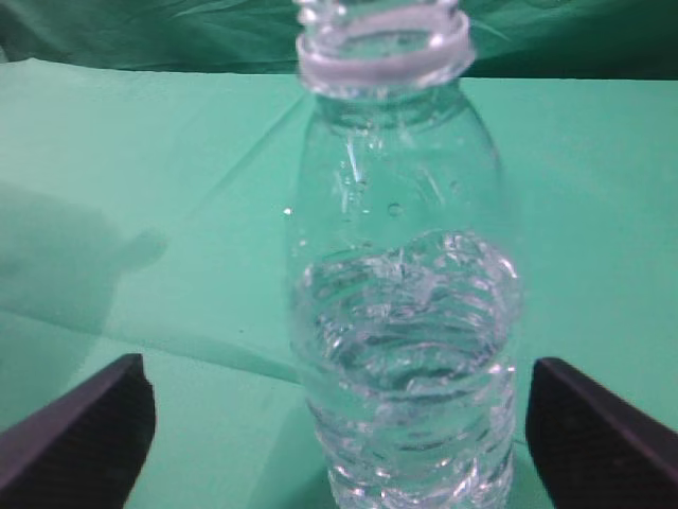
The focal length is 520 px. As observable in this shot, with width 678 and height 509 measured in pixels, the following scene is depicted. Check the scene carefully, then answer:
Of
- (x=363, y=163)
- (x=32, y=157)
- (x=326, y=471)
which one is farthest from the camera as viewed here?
(x=32, y=157)

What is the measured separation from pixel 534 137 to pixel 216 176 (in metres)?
0.242

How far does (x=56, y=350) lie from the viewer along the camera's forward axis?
0.940 feet

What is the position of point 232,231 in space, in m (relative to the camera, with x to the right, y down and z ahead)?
(-0.073, -0.003, 0.349)

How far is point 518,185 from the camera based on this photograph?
1.117 feet

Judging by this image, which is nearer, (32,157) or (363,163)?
(363,163)

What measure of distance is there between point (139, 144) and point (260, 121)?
0.361 feet

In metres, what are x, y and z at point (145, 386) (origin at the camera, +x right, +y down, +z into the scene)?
(-0.043, 0.033, 0.114)

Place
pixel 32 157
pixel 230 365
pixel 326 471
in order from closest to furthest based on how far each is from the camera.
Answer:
pixel 326 471
pixel 230 365
pixel 32 157

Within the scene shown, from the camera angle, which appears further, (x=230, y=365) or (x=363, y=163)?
(x=363, y=163)

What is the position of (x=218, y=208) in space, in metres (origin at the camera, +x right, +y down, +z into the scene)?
(-0.088, -0.019, 0.373)

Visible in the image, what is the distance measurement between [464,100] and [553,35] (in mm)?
96

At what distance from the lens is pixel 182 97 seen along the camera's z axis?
21.54 inches

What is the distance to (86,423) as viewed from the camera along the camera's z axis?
0.293ft

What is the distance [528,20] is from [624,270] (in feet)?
0.901

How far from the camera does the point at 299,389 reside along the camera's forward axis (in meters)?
0.242

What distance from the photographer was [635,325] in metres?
0.242

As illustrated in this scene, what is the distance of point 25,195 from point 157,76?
0.795 feet

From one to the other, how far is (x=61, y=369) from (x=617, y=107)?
0.408 meters

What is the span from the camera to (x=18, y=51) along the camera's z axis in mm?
713

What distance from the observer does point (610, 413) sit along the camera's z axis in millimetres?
90

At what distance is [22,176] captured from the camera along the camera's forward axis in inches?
17.70

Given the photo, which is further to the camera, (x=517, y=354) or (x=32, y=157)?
(x=32, y=157)
